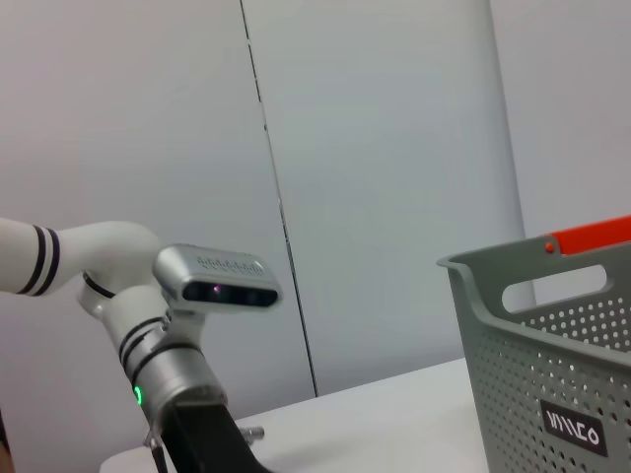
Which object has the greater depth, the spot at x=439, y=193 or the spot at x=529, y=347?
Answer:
the spot at x=439, y=193
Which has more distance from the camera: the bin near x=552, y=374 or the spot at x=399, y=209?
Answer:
the spot at x=399, y=209
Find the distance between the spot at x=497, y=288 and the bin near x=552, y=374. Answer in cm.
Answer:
16.6 centimetres
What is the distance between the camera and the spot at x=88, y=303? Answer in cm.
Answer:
52.8 centimetres
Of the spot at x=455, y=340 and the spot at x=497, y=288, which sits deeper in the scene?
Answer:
the spot at x=455, y=340
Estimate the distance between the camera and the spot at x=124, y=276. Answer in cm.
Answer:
52.5 centimetres
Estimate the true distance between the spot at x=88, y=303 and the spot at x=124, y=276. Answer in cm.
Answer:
4.1 centimetres
